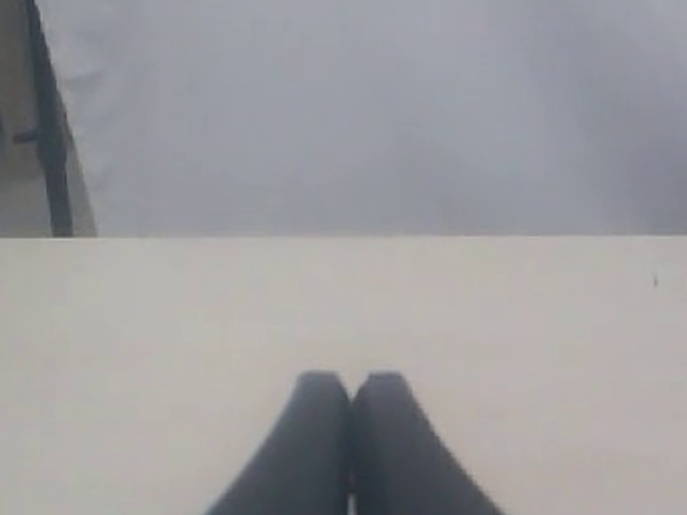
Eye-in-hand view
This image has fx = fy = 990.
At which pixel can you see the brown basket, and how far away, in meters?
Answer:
No brown basket in view, so I can't say.
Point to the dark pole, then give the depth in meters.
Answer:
[43, 101], 0.969 meters
